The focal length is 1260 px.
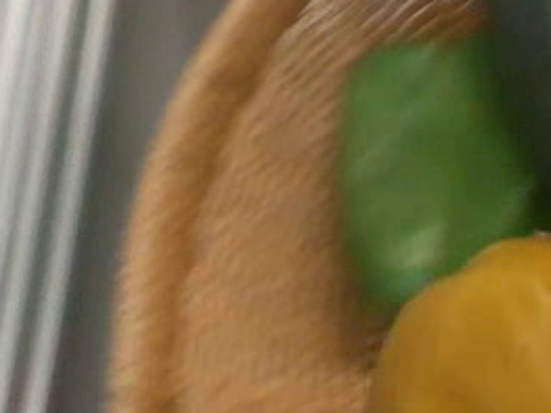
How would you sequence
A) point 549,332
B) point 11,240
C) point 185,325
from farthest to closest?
point 11,240
point 185,325
point 549,332

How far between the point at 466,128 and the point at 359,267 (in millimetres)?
47

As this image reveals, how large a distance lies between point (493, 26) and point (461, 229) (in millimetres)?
54

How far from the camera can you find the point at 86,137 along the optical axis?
624 mm

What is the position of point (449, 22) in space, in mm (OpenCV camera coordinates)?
(53, -56, 386)

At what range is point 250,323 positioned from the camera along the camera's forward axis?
389 mm

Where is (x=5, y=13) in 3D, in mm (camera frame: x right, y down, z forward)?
(-127, -91, 608)

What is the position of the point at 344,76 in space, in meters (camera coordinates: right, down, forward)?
(0.020, -0.037, 0.366)

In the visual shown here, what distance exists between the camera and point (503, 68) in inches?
12.47

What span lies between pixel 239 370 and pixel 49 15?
28.4 centimetres

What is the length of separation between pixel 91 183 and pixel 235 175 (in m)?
0.25

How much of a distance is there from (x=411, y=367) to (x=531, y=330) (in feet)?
0.06

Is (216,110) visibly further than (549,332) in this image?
Yes

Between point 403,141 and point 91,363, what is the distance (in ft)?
1.05

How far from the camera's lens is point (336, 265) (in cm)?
40.2

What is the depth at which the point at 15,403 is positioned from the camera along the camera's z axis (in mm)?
580

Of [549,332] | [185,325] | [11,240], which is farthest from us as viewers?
[11,240]

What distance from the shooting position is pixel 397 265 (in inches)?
13.17

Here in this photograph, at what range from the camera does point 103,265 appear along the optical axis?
2.084 ft

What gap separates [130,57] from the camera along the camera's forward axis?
66.7cm

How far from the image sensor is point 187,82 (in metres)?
0.38

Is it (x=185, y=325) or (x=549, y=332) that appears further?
(x=185, y=325)

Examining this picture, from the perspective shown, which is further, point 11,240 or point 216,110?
point 11,240
